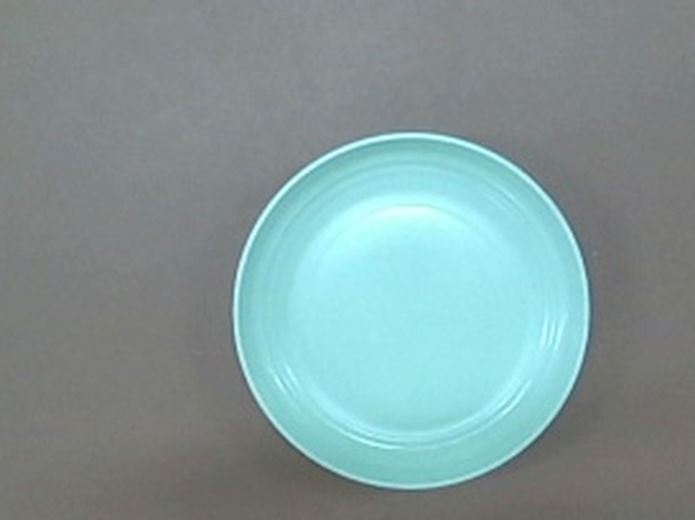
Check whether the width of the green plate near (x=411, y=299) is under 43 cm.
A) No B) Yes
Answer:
B
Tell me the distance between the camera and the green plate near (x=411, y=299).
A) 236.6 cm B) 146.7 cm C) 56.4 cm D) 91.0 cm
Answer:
C
